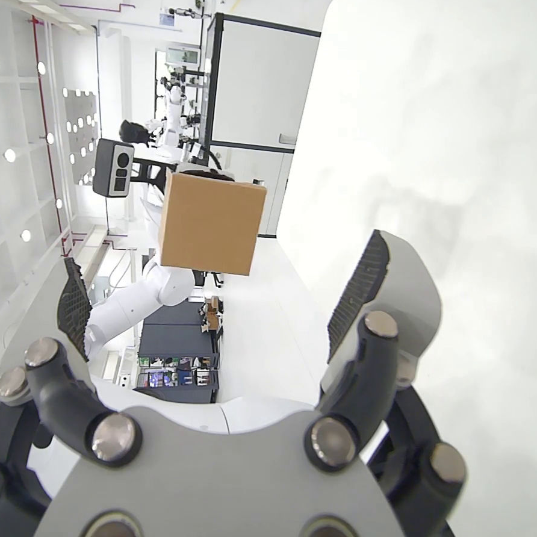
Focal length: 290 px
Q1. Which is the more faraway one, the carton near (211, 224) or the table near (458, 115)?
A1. the table

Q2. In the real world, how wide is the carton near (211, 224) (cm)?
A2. Best guess: 8.6cm.

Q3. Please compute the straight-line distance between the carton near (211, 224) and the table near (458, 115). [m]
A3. Straight line: 0.312m.

